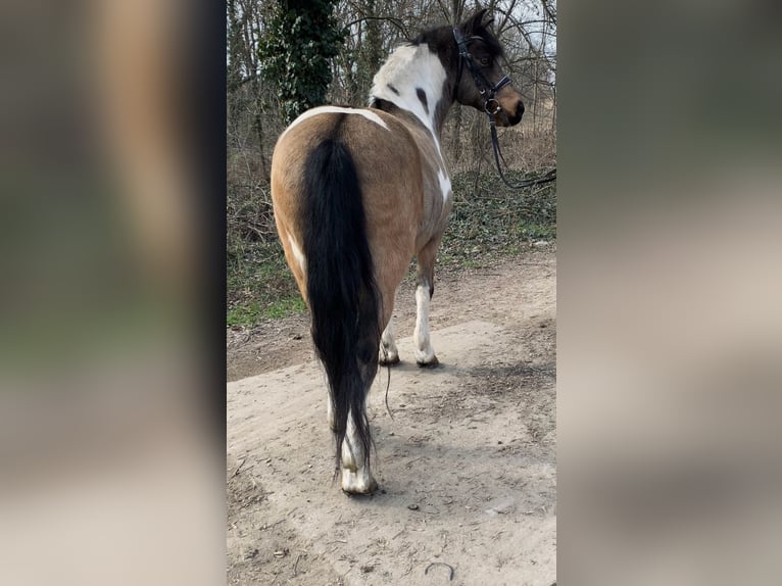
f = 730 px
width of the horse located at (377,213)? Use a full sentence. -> For the horse located at (377,213), the width is 0.60 m.
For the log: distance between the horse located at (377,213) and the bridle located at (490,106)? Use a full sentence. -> Measured point to point, the horse located at (377,213) and the bridle located at (490,106) are 1.40 m apart.
